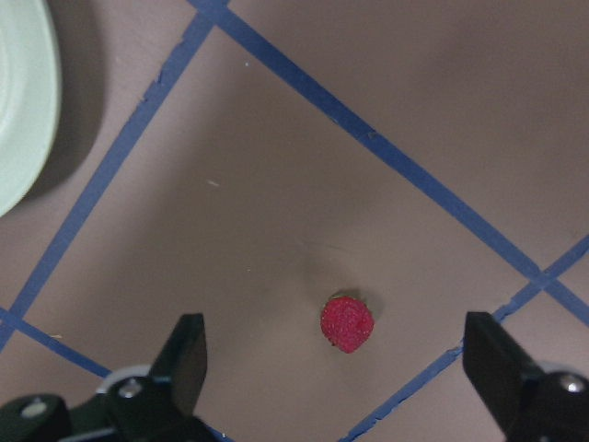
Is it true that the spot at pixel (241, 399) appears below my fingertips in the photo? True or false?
true
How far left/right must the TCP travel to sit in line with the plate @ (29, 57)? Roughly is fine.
14 cm left
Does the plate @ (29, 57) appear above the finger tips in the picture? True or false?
true
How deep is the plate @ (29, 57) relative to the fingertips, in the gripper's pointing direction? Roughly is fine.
6 cm
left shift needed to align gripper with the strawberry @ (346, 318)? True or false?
false
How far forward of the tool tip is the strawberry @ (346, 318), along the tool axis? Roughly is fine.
8 cm
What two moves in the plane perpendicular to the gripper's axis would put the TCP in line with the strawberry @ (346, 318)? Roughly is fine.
1 cm right / 4 cm down
